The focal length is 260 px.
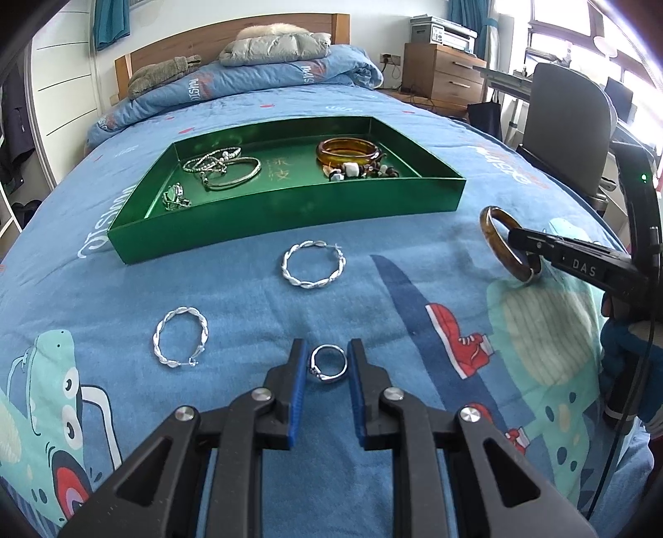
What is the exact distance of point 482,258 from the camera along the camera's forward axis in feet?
0.556

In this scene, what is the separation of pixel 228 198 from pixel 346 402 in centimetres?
14.0

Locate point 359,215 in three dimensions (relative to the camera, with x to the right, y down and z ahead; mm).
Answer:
(24, -48, 189)

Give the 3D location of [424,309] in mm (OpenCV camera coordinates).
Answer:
(56, 18, 140)

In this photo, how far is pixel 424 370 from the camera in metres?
0.118

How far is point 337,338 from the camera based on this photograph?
12.9 cm

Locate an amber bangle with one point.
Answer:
(346, 151)

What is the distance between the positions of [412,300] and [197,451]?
131mm

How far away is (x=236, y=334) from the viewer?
0.428 ft

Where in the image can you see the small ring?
(327, 364)

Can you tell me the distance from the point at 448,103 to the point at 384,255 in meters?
1.803

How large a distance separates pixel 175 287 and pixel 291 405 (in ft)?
0.409

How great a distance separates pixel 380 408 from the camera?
73 mm

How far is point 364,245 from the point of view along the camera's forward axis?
0.173 m

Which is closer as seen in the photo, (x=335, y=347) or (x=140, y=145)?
(x=335, y=347)

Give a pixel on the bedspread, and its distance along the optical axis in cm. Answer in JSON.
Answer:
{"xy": [373, 103], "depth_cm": 62.1}

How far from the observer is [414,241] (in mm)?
177

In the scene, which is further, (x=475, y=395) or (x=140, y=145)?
(x=140, y=145)

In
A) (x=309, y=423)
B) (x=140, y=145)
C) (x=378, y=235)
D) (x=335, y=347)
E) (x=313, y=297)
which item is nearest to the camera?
(x=309, y=423)

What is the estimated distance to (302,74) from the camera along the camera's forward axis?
919 millimetres
